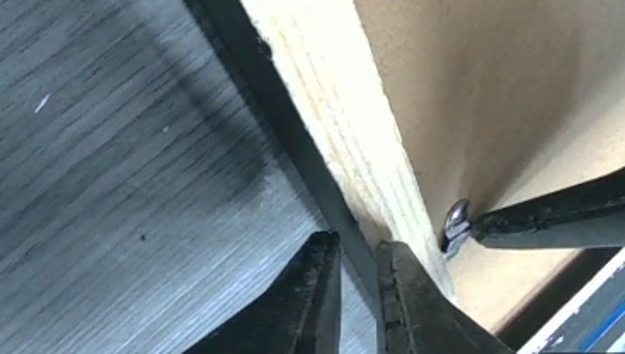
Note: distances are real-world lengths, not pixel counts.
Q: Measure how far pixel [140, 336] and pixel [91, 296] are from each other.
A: 2.0 cm
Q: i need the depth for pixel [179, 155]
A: 12.7 cm
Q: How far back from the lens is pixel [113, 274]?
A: 13.5 cm
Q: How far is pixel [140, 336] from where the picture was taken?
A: 15.1 cm
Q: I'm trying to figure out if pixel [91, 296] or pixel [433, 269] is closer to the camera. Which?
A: pixel [91, 296]
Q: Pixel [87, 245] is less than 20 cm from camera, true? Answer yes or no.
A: yes
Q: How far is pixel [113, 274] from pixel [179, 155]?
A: 2.6 cm
